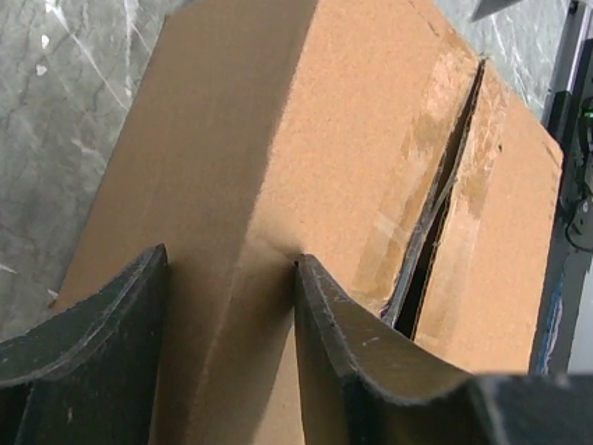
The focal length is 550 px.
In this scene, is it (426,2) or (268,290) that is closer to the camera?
(268,290)

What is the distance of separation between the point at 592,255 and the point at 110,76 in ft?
1.756

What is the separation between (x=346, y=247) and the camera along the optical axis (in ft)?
0.523

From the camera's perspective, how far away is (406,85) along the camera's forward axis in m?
0.175

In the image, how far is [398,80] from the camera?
0.172m

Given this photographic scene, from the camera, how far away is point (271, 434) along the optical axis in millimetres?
140

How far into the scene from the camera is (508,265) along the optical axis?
22.4 cm

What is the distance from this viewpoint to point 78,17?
0.202 metres

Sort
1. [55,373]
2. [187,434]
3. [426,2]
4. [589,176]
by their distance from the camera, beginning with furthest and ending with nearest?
[589,176] > [426,2] > [187,434] > [55,373]

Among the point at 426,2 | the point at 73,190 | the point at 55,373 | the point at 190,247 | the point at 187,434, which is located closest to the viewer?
the point at 55,373

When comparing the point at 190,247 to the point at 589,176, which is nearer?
the point at 190,247

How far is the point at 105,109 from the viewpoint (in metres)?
0.211

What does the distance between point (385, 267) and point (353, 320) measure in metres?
0.077

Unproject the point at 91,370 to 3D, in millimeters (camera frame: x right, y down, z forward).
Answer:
(-29, 21, 77)

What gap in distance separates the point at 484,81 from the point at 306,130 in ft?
0.309

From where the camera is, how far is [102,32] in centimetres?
20.9

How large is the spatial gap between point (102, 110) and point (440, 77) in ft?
0.419

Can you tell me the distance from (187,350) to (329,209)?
0.054m

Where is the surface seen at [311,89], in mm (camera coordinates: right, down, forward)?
(4, -36, 146)

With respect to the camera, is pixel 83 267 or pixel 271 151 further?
pixel 83 267

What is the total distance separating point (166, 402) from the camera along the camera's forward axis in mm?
128

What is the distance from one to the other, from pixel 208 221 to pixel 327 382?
0.248 feet

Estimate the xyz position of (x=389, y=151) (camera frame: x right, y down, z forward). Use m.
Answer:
(0.029, -0.022, 0.171)
